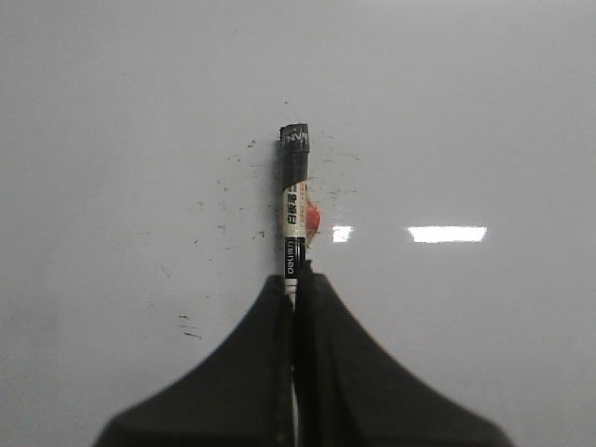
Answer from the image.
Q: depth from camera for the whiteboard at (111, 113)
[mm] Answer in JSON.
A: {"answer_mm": 350}
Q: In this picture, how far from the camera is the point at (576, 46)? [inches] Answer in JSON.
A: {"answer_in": 14.1}
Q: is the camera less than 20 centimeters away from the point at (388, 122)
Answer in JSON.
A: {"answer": false}
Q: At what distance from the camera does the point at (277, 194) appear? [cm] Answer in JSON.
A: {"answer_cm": 34.3}
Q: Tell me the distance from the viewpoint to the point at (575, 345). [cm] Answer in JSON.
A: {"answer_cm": 33.3}
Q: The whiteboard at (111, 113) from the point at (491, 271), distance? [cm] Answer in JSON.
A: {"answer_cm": 30.9}
